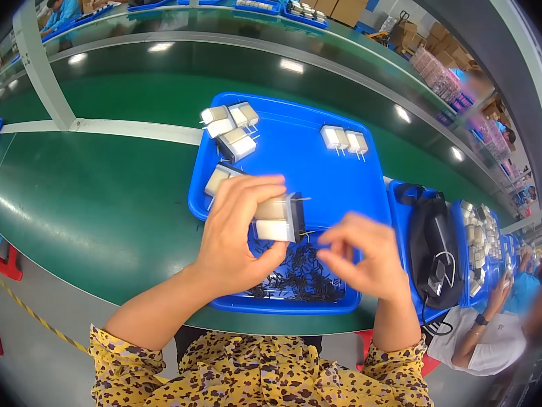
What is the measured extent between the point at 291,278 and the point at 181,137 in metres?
0.31

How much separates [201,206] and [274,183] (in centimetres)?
10.9

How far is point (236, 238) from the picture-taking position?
0.590 feet

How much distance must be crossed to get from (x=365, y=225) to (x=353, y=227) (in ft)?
0.04

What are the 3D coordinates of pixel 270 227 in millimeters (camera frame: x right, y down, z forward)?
(-1, 24, 208)

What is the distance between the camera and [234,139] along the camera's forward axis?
1.008 feet

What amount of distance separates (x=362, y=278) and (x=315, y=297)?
0.13 meters

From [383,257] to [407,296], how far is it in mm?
103

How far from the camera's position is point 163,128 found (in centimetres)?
34.3

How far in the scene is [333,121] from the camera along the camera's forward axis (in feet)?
1.29

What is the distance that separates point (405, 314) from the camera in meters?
0.21

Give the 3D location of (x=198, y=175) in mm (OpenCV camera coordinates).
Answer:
(-99, -39, 273)

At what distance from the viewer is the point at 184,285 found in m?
0.20

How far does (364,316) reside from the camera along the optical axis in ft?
0.99

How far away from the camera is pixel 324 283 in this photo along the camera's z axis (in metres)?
0.31

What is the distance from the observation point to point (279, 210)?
0.645 feet

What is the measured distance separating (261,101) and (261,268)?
305mm

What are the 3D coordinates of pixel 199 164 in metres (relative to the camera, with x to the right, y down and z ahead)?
(-0.100, -0.055, 0.278)
